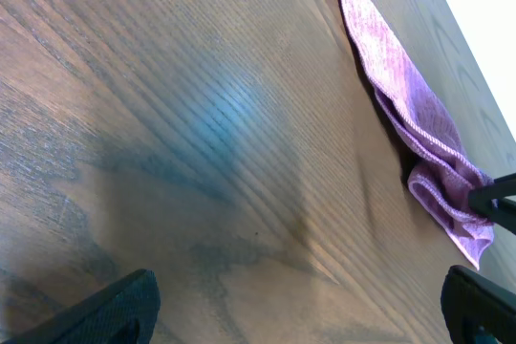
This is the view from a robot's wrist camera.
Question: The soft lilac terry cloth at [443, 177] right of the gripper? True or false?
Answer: true

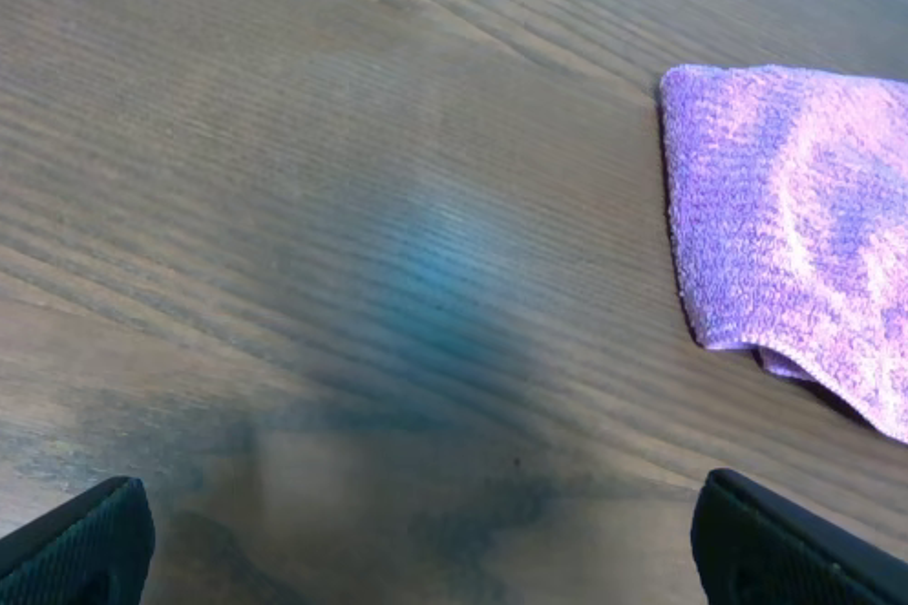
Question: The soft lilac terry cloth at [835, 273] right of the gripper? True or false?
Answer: true

